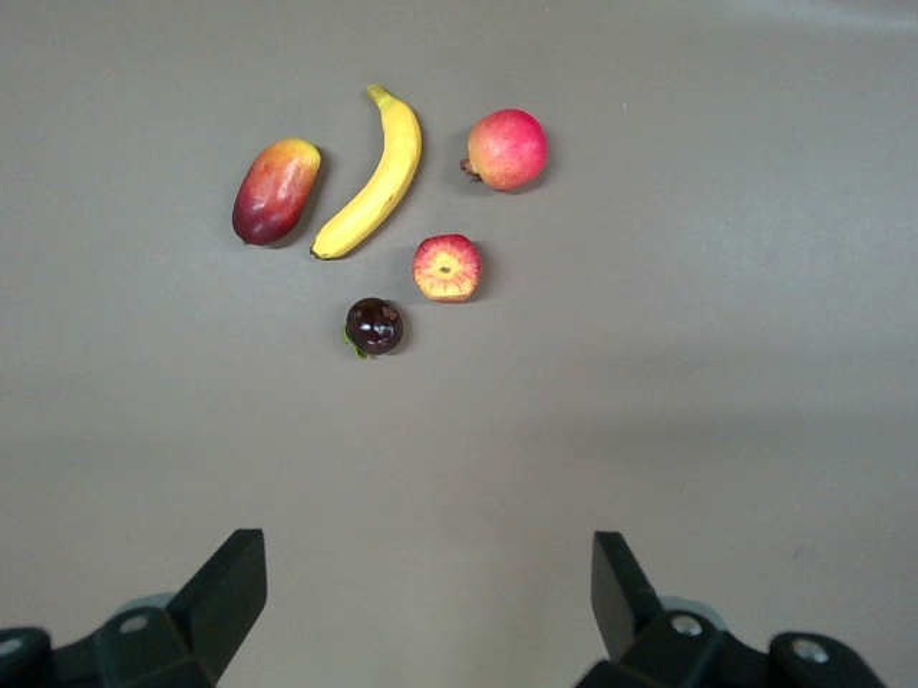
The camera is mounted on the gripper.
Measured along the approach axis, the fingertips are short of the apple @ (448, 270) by 0.39 meters.
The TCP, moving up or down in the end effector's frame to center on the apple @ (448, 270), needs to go 0.11 meters up.
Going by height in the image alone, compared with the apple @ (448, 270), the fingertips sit lower.
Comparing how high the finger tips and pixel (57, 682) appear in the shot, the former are higher.
